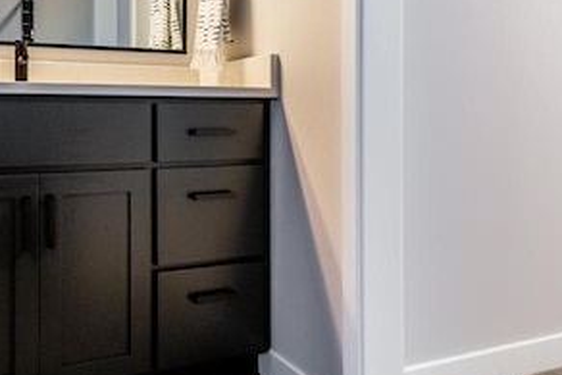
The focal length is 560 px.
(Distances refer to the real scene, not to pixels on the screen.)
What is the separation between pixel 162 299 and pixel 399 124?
80cm

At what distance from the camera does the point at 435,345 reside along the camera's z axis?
5.90 feet

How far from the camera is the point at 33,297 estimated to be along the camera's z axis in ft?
4.67

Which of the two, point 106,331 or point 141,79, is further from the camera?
point 141,79

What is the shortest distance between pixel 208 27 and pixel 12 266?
3.20 ft

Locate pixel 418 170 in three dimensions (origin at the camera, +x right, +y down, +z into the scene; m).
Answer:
(0.38, -0.06, 1.68)

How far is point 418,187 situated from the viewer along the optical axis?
1684 millimetres

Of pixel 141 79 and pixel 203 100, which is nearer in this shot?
pixel 203 100

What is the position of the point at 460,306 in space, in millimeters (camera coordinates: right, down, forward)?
(523, 340, 1824)

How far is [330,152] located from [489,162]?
1.98 feet

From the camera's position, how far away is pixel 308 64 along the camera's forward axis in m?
1.54

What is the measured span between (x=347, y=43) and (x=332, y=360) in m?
0.81

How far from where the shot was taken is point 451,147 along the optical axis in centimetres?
173

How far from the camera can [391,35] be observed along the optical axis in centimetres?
138

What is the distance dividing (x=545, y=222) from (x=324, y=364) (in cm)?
91

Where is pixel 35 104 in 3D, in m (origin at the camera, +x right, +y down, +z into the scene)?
(-0.63, -0.21, 1.36)

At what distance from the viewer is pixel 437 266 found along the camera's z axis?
1757 millimetres

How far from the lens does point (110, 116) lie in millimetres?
1465

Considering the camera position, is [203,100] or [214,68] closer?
[203,100]

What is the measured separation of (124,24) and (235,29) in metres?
0.44

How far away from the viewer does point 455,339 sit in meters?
1.83
